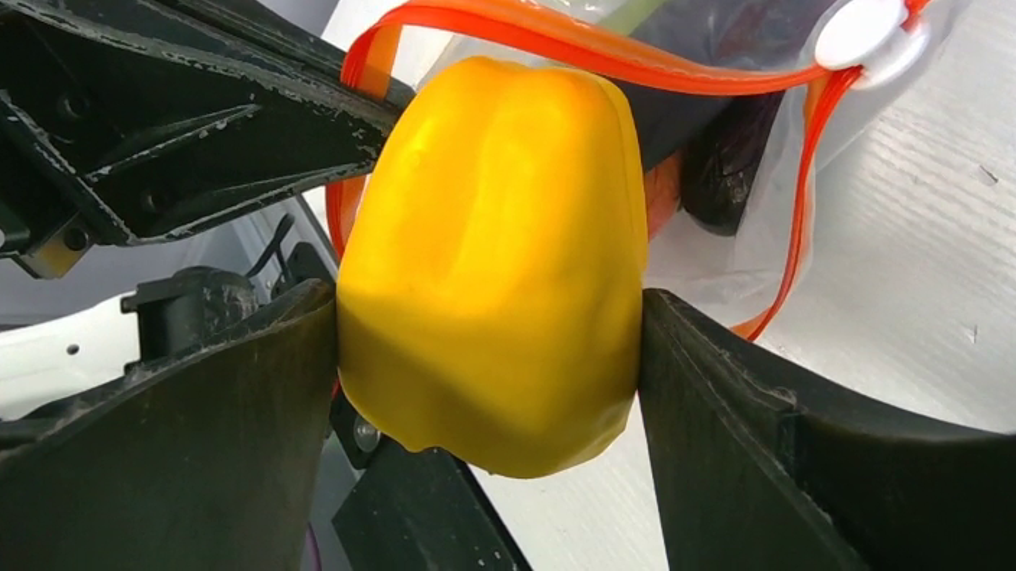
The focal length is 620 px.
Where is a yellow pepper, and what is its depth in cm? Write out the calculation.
Pixel: (495, 261)
Opposite edges: (477, 465), (506, 62)
Apparent span = √((506 - 477)² + (465 - 62)²) = 404 px
Physical span ≈ 8.2 cm
Distance from the camera = focal length × physical span / apparent span = 620 × 8.2 / 404 = 12.6 cm
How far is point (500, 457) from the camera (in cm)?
12.4
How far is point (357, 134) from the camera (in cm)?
14.5
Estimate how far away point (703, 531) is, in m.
0.099
